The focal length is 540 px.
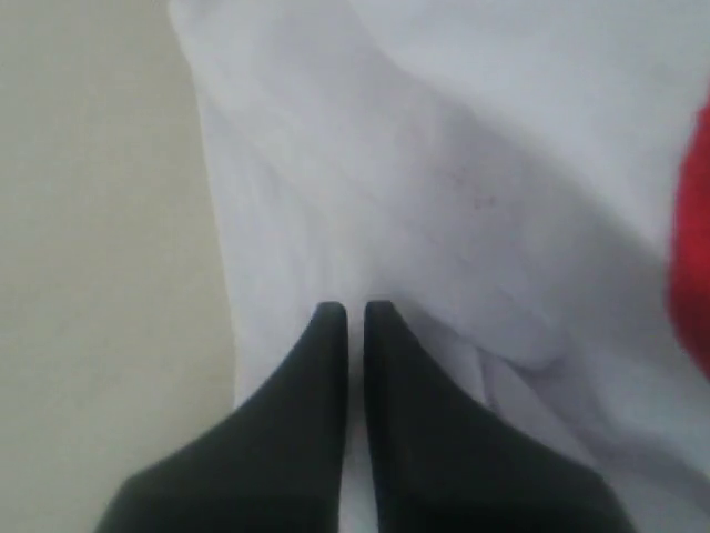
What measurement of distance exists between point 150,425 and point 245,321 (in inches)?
1.32

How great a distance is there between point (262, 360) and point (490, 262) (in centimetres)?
6.3

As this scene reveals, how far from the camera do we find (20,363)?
0.14m

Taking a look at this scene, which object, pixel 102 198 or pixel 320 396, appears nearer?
pixel 320 396

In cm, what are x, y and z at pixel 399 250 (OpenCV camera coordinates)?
(1.2, 0.2, 13.8)

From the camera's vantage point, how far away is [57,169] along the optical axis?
0.14m

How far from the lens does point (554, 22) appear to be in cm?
14.4

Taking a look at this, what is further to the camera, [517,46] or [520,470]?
[517,46]

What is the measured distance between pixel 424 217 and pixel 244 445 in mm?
83

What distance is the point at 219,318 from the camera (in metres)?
0.14

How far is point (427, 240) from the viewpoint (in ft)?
0.46

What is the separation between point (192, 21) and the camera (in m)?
0.15

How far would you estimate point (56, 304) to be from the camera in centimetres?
13.9

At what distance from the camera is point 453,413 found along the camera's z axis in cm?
7.9

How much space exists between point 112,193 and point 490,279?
100mm

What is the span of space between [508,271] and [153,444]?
0.320 feet

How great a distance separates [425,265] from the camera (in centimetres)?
13.8

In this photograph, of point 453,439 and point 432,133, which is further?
point 432,133

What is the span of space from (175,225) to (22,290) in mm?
41

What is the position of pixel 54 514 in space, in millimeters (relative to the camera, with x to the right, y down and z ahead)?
(-71, 65, 131)

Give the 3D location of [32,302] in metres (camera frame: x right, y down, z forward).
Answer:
(-0.081, 0.015, 0.139)
